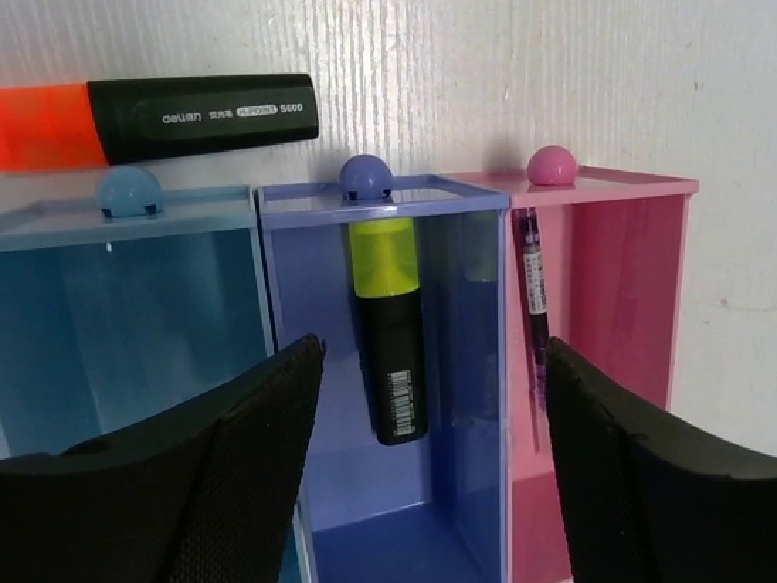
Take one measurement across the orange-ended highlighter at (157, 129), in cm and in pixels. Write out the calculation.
Physical size ≈ 2.6 cm
Edge pixels: (153, 80), (160, 158)
Size in the image = √((160 - 153)² + (158 - 80)²) = 78 px
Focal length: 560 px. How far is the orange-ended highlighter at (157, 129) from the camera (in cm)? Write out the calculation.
Depth = focal length × physical size / size in the image = 560 × 2.6 / 78 = 18.7 cm
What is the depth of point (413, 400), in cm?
24.7
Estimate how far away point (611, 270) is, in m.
0.245
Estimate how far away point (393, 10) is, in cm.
21.5
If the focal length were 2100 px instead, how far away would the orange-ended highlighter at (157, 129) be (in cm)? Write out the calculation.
Depth = focal length × physical size / size in the image = 2100 × 2.6 / 78 = 70.0 cm
